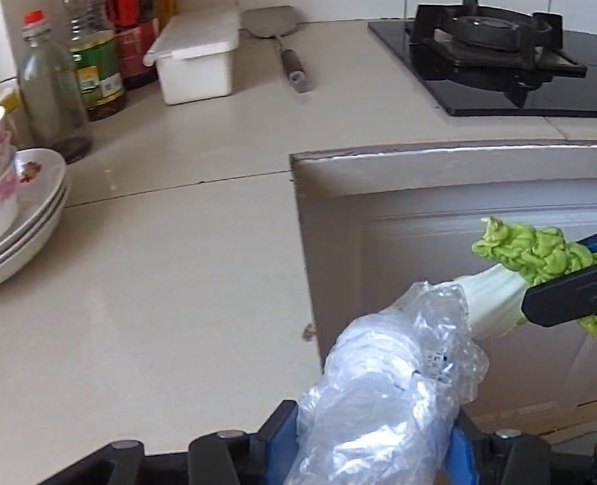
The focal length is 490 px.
(1) What's the camera's distance to the point at x=336, y=295?
Solution: 650 millimetres
(2) Is a stove visible? Reply YES or NO.
Solution: YES
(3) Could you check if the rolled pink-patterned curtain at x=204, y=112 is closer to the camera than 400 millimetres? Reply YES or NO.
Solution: I can't see the rolled pink-patterned curtain here.
